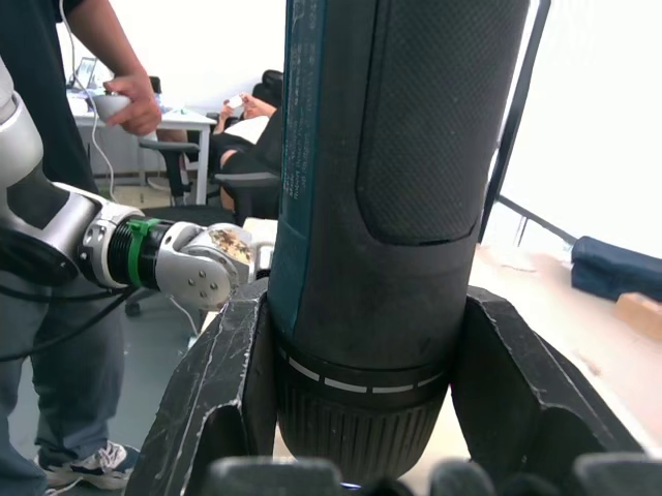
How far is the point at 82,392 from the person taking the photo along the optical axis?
0.81 metres

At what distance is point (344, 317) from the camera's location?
6.9 centimetres

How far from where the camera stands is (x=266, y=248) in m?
0.29

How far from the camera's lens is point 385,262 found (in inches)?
2.55

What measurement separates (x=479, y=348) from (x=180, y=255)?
0.24m

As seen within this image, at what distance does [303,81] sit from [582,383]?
6.3cm

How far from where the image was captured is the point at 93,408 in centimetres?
85.4

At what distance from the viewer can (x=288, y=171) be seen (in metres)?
0.07

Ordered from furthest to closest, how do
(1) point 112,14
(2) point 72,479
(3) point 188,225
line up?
1. (2) point 72,479
2. (1) point 112,14
3. (3) point 188,225

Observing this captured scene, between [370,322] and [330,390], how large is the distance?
0.02 m

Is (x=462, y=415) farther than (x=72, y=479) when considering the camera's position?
No

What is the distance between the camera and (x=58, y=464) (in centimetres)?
89.6

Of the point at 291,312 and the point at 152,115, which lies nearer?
the point at 291,312

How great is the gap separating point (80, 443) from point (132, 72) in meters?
0.79

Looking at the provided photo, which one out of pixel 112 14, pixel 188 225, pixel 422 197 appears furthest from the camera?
pixel 112 14

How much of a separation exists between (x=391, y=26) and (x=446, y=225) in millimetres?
30

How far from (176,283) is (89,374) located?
0.67 m

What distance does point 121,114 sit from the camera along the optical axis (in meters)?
0.67

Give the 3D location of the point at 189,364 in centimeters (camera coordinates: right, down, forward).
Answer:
(-2.3, 1.9, 6.4)

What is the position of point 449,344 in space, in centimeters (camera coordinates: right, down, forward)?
(2.3, 1.9, 7.7)

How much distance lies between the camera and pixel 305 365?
74 mm

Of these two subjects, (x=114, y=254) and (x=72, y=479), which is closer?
(x=114, y=254)

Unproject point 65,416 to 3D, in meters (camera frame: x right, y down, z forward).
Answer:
(-0.560, 0.362, 0.841)
